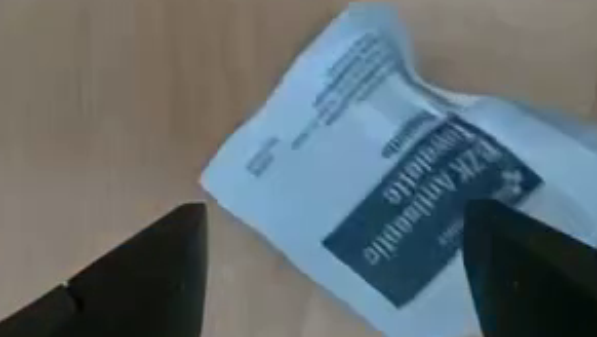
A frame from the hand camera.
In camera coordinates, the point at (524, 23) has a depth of 11.3 cm.
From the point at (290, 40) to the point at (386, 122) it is 2.1 cm.
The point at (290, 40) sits 11.1 cm from the camera.
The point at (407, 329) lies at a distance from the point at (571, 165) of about 4.1 cm.
